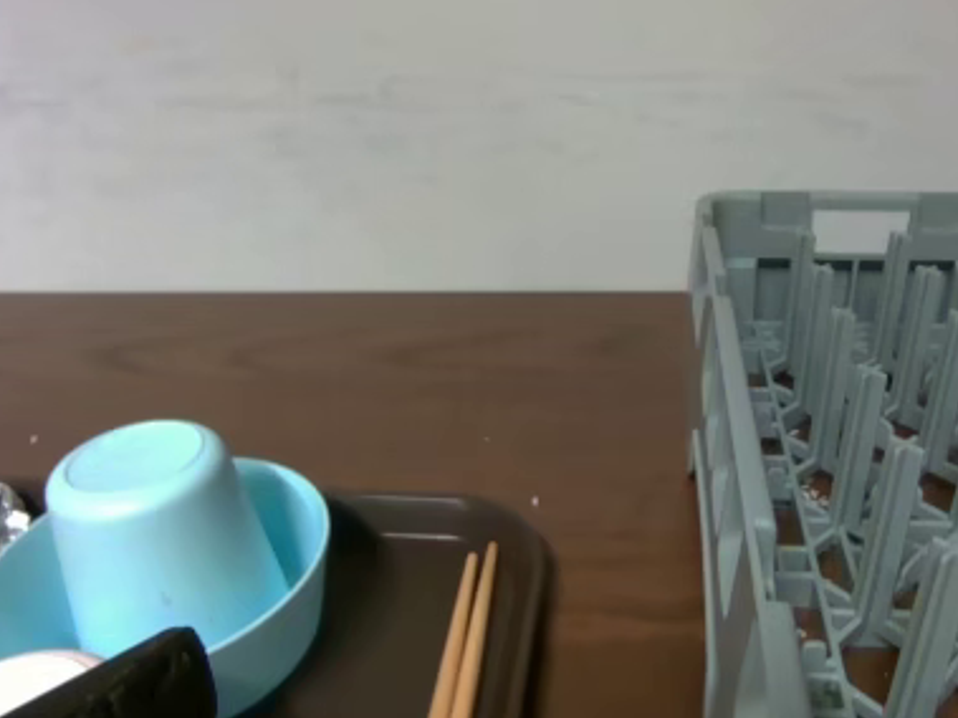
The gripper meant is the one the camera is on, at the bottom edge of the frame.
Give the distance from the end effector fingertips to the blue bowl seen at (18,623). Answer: I estimate 27.5 centimetres.
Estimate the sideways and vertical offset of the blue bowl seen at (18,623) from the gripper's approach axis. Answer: The gripper should go 19.9 centimetres to the left and 11.7 centimetres down.
